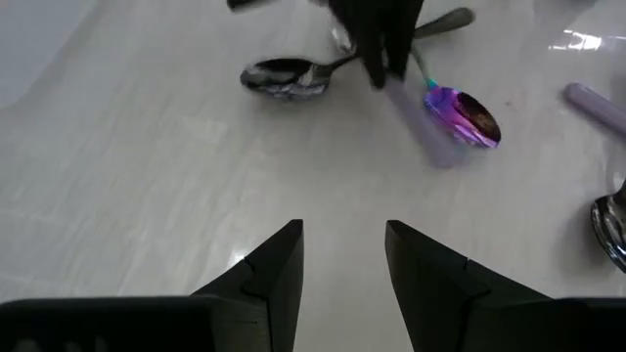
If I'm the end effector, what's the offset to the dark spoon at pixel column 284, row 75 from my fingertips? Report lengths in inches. left: 1.3 inches, up: 1.9 inches, forward: 5.6 inches
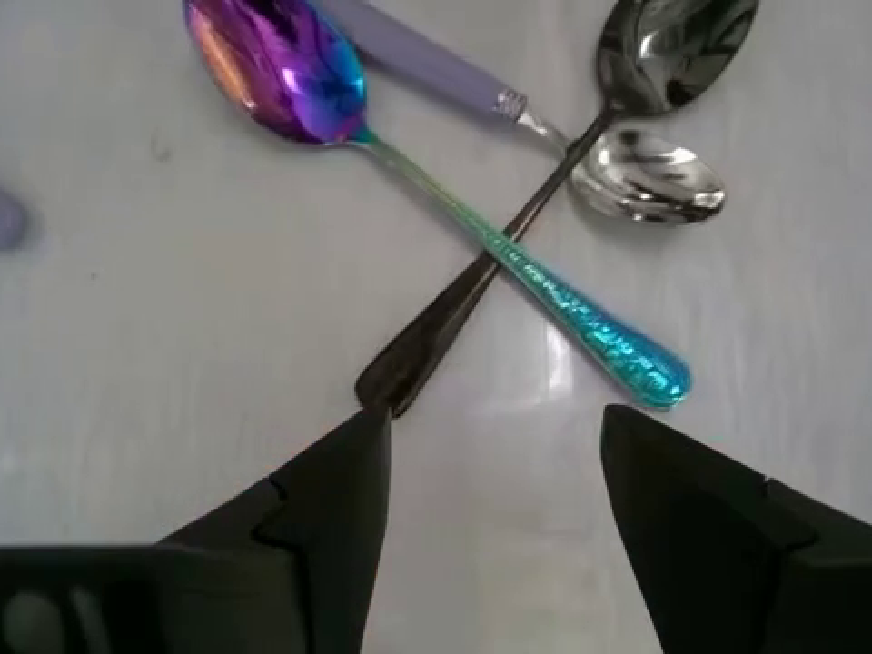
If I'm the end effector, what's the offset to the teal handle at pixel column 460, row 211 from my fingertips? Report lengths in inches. left: 0.2 inches, up: 0.9 inches, forward: 4.0 inches
